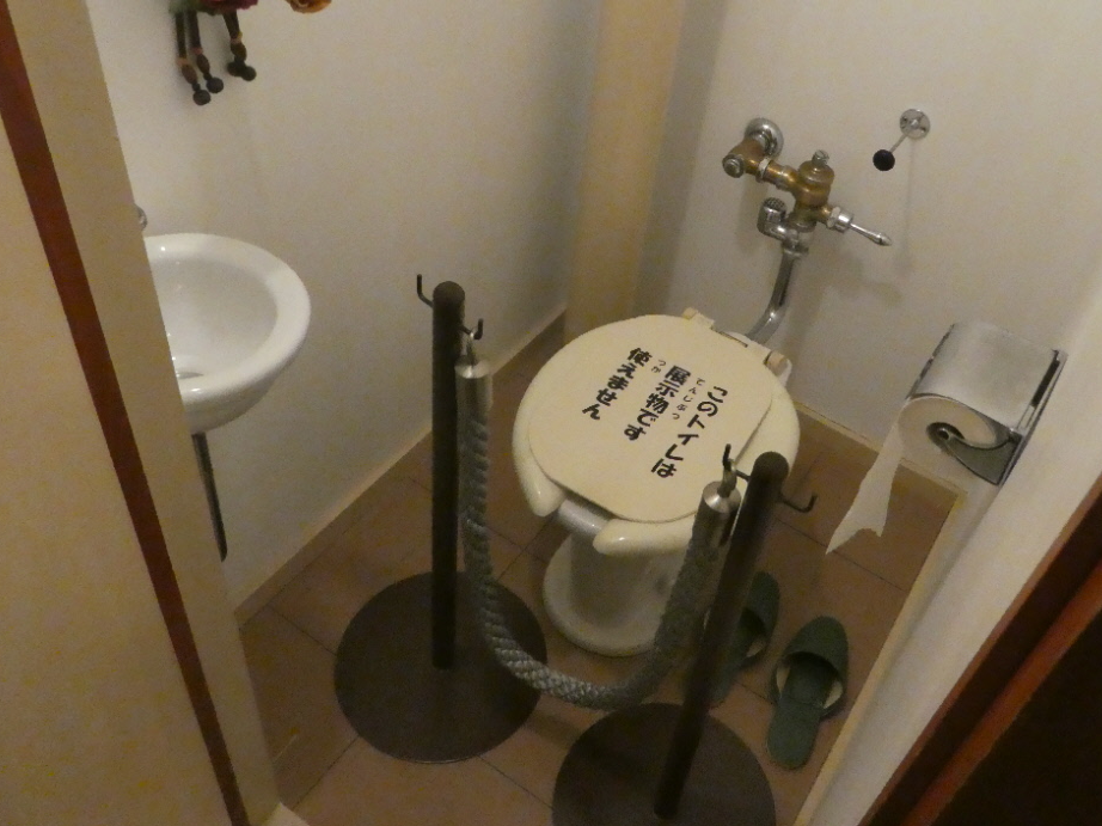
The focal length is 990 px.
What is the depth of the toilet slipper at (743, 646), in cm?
147.2
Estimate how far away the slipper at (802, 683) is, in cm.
142.3
